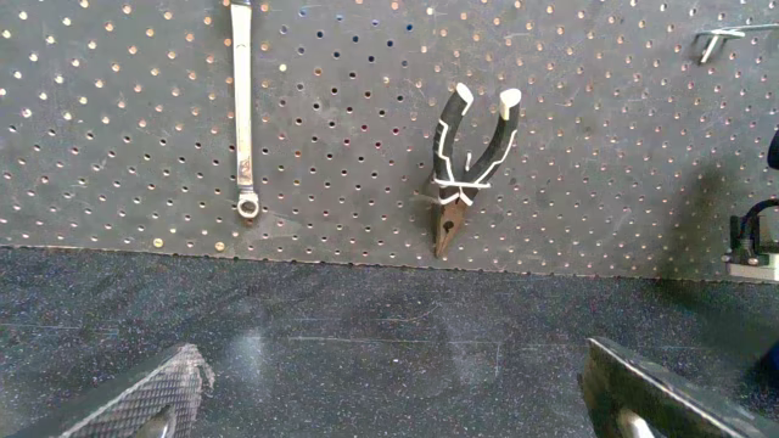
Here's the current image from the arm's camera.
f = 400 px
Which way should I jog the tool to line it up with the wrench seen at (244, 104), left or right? For the wrench seen at (244, 104), it's left.
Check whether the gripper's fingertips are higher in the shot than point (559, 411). Yes.
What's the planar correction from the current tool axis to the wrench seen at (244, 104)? You'd move 0.118m to the left and 0.020m up.
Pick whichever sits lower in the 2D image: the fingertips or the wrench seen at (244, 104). The fingertips are lower in the 2D image.
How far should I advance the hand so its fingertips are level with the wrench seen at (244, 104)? Approximately 0.225m.
